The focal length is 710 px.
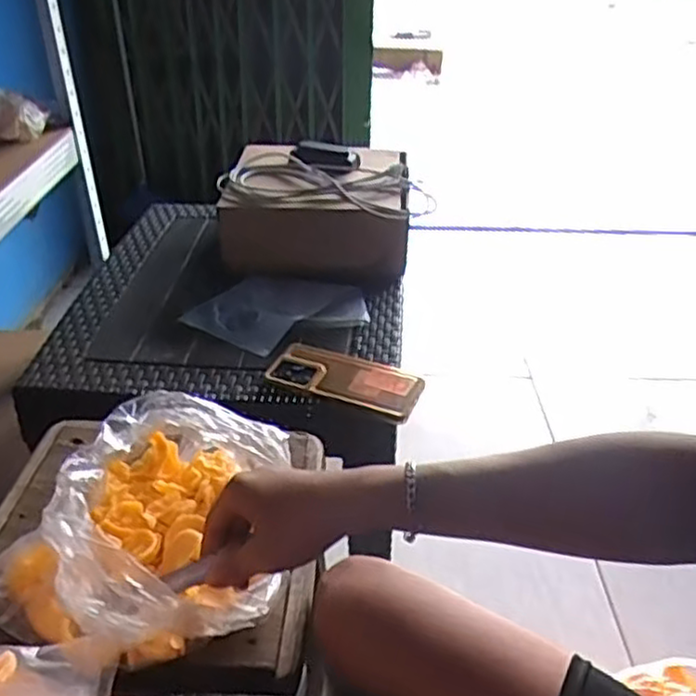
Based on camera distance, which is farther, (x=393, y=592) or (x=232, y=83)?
(x=232, y=83)

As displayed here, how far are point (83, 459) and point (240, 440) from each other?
0.133 m

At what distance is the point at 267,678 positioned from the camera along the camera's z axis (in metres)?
0.508

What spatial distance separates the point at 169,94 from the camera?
5.953ft

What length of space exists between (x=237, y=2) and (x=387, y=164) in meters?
0.903

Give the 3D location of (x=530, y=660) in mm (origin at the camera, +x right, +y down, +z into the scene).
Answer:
(124, 212, 478)

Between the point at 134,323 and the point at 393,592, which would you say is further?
the point at 134,323

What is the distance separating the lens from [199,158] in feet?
6.437

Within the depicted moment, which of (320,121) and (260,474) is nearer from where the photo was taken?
(260,474)

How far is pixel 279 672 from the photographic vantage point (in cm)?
51.3

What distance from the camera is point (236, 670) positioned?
0.512 m

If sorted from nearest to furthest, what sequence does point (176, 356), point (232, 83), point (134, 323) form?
point (176, 356) < point (134, 323) < point (232, 83)

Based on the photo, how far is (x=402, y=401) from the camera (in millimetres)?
771

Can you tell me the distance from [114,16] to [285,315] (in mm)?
1199

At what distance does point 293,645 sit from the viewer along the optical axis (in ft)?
1.749

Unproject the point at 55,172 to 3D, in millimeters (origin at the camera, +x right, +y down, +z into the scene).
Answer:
(-458, -275, 1113)

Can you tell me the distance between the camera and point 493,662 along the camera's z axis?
48.2cm

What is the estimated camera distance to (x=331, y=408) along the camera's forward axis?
779 mm

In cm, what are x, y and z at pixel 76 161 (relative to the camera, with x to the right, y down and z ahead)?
(-41.5, -28.4, 109.0)

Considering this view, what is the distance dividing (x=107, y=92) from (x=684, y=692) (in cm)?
172.8

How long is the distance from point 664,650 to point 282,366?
0.678 m

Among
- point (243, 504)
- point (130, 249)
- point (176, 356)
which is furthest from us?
point (130, 249)

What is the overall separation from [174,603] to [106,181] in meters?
1.673
